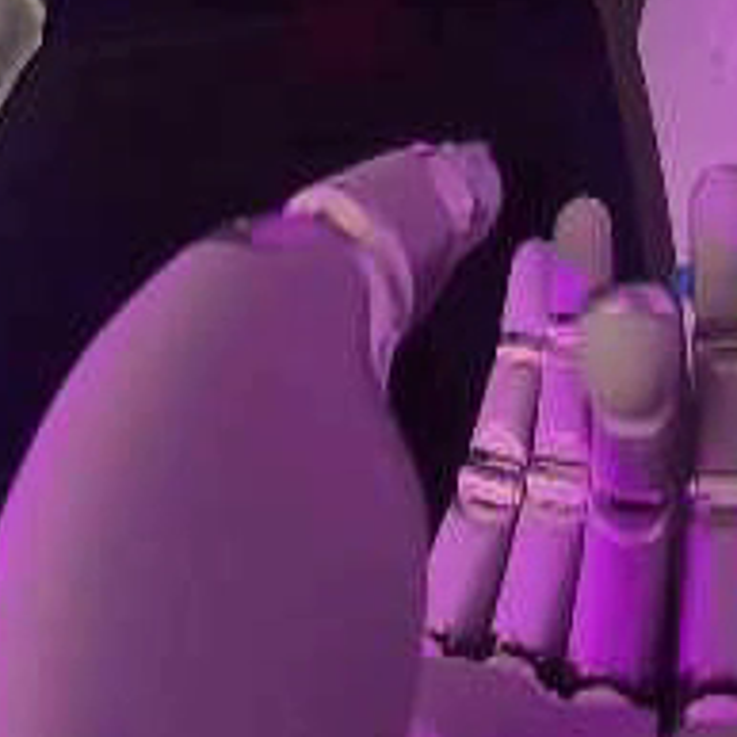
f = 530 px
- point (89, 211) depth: 41.0 in
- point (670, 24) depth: 12.0 in
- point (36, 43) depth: 54.9 in
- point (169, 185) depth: 39.2 in
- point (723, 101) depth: 9.4 in
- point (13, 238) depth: 42.8 in
